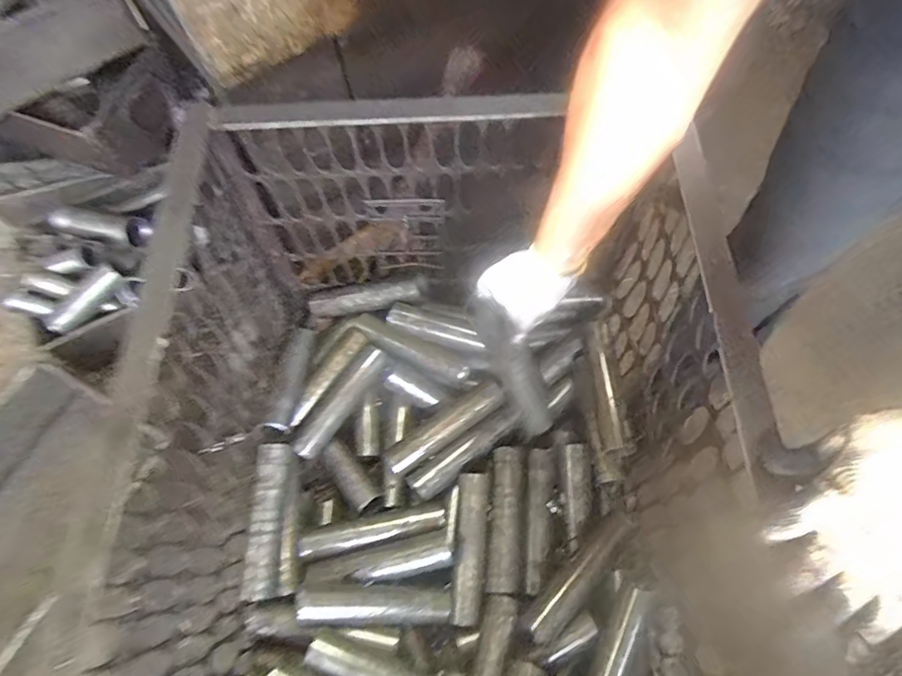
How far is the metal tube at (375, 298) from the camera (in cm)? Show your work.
Edges: (308, 308), (429, 287)
Actual size ≈ 19.0 cm
Size in pixels = √((429 − 308)² + (308 − 287)²) = 123 px
Focal length ≈ 550 px
Distance from the camera = focal length × actual size ÷ size in pixels = 550 × 19.0 ÷ 123 = 85.0 cm
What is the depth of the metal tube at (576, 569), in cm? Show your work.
Edges: (630, 515), (529, 642)
Actual size ≈ 20.3 cm
Size in pixels = √((630 − 529)² + (642 − 515)²) = 162 px
Distance from the camera = focal length × actual size ÷ size in pixels = 550 × 20.3 ÷ 162 = 68.9 cm
